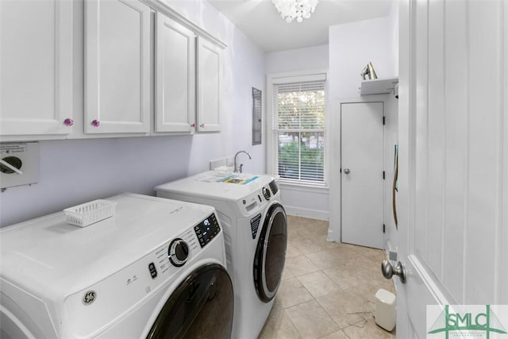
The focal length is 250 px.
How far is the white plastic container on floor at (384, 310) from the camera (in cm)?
180.8
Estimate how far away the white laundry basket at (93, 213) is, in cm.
113.7
